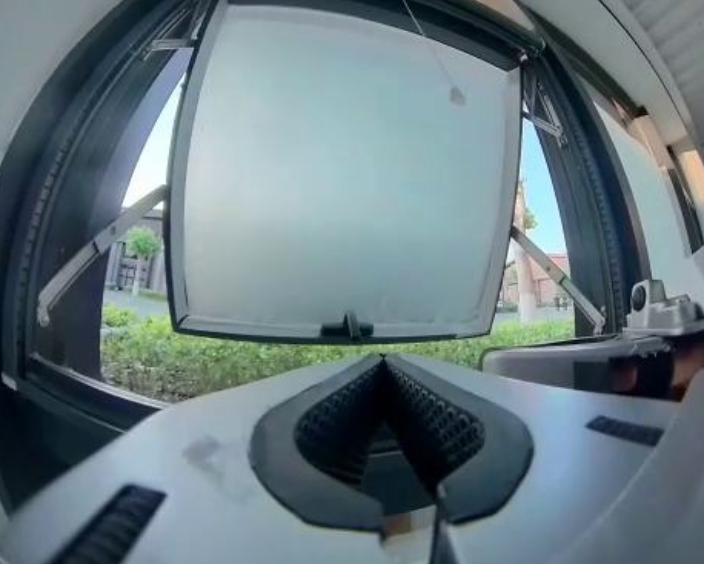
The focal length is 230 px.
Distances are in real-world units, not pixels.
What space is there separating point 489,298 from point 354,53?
0.692 m

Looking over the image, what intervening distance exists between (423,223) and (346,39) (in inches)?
18.05

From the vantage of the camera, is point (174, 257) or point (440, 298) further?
point (440, 298)

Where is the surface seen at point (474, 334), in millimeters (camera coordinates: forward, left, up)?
(584, -326, -151)

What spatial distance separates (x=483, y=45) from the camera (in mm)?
326

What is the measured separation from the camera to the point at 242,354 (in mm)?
1043

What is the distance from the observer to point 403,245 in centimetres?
50.5

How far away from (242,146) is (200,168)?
9.7 centimetres

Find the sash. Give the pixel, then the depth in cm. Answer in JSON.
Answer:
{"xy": [345, 157], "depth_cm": 43.2}

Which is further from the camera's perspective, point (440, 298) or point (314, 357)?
point (314, 357)

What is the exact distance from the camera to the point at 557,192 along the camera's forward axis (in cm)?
37.7

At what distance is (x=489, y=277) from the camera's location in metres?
0.556

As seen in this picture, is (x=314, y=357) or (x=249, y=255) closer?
(x=249, y=255)

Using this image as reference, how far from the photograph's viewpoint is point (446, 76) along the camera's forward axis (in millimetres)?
387

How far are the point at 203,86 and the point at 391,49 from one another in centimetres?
41.8

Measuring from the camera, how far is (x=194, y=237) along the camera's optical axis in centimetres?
43.9

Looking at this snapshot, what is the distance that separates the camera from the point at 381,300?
53.4cm

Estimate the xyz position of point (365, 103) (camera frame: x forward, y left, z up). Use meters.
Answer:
(0.398, -0.019, 0.370)
